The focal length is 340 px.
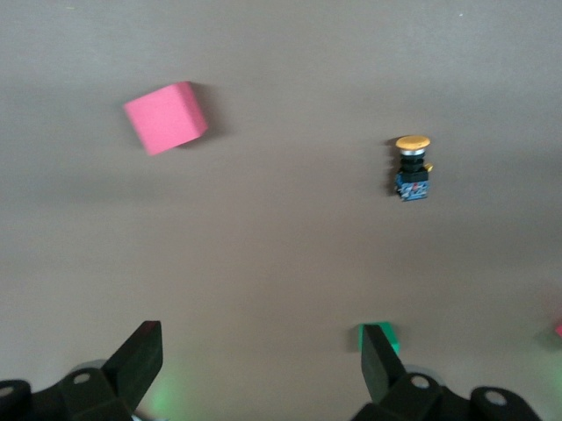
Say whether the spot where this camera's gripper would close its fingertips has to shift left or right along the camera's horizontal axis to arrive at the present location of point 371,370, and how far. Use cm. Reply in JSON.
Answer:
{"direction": "right", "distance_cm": 4.5}

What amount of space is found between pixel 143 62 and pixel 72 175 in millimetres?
176

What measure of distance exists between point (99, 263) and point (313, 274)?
31.4 centimetres

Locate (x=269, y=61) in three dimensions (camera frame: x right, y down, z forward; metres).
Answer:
(-0.017, -0.177, 0.394)

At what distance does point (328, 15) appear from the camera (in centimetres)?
37.7

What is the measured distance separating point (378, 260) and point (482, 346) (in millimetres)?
274

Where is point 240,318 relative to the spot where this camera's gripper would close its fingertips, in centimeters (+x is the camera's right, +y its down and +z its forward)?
(-5.9, 10.5, 38.0)

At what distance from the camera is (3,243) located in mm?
475

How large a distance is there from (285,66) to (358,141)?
0.129 meters

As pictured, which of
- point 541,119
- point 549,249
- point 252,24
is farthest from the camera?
point 549,249

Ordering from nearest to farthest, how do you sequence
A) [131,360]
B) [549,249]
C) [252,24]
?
1. [131,360]
2. [252,24]
3. [549,249]

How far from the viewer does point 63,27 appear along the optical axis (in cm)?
37.2

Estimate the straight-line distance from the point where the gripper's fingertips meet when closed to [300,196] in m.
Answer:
0.313

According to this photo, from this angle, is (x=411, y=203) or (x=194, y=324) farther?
(x=194, y=324)

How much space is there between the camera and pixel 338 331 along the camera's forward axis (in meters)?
0.563

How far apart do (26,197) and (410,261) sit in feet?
1.790

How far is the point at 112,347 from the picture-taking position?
56.0 cm

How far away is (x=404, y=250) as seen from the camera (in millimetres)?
504

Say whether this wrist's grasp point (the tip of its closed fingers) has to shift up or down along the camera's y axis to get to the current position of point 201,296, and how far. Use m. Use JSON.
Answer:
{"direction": "down", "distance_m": 0.064}

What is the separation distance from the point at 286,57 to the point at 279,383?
532mm

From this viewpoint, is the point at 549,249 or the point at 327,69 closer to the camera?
the point at 327,69

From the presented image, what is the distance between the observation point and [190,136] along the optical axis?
1.208 ft

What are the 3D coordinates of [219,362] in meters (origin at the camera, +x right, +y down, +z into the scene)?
(-0.111, 0.255, 0.582)

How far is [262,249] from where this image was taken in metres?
0.495

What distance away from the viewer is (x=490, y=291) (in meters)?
0.540

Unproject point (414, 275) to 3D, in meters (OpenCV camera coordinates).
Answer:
(0.202, 0.095, 0.523)

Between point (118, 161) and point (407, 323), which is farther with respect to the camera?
point (407, 323)
